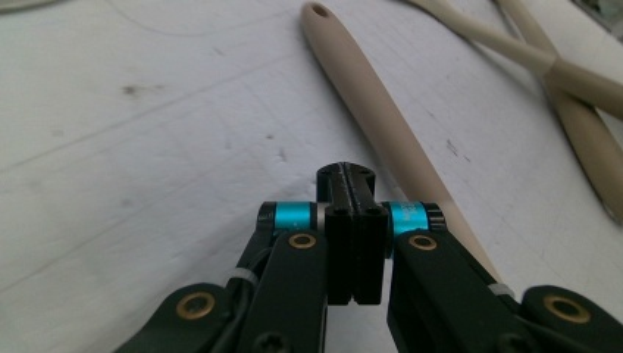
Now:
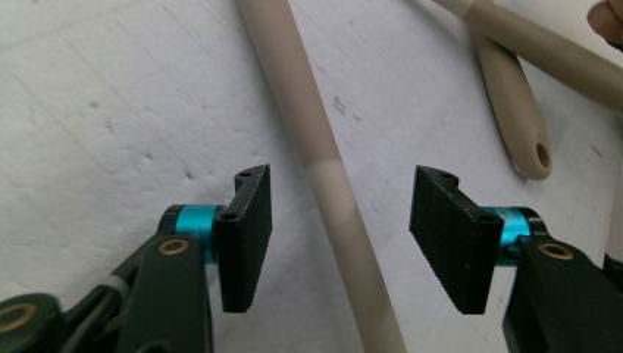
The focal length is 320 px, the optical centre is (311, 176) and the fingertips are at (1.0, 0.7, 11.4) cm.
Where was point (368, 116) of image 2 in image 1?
[476, 158]
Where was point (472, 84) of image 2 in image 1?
[554, 133]
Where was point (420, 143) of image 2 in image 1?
[523, 184]
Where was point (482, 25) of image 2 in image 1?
[562, 82]
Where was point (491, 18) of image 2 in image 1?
[570, 76]
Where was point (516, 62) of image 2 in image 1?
[595, 113]
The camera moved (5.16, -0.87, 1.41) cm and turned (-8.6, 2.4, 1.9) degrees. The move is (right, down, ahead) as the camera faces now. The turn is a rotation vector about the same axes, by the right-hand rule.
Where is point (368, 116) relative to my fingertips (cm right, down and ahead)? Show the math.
Same point in image 1: (476, 158)
Lens distortion: small
Without the rotation = (476, 158) rotated by (8.6, -2.4, -1.9) degrees = (461, 105)
Disparity in x = 461 - 368 = 93 px
Pixels from centre = 461 - 311 = 150 px
Depth = (focal length · move right - pixels from centre · move ahead) / disparity = (320 · 5.16 - 150 · 1.41) / 93 = (1651.2 - 211.5) / 93 = 1439.7 / 93 = 15.5 cm
Right of the camera = (x - centre x) · depth / focal length = (368 - 311) · 15.5 / 320 = 2.8 cm
Down from the camera = (y - centre y) · depth / focal length = (116 - 176) · 15.5 / 320 = -2.9 cm
Offset = (right, down, depth) - fingertips = (2.8, -2.9, 15.5) - (1.0, 0.7, 11.4) = (1.8, -3.6, 4.1) cm
Between the fingers? no
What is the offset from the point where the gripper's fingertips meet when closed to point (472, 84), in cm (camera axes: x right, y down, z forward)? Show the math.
Same point in image 1: (554, 133)
Lens distortion: small
Without the rotation = (554, 133) rotated by (8.6, -2.4, -1.9) degrees = (539, 77)
Disparity in x = 539 - 472 = 67 px
Pixels from centre = 539 - 311 = 228 px
Depth = (focal length · move right - pixels from centre · move ahead) / disparity = (320 · 5.16 - 228 · 1.41) / 67 = (1651.2 - 321.48) / 67 = 1329.72 / 67 = 19.8 cm
Right of the camera = (x - centre x) · depth / focal length = (472 - 311) · 19.8 / 320 = 10.0 cm
Down from the camera = (y - centre y) · depth / focal length = (84 - 176) · 19.8 / 320 = -5.7 cm
Offset = (right, down, depth) - fingertips = (10.0, -5.7, 19.8) - (1.0, 0.7, 11.4) = (9.0, -6.4, 8.4) cm
Between the fingers? no
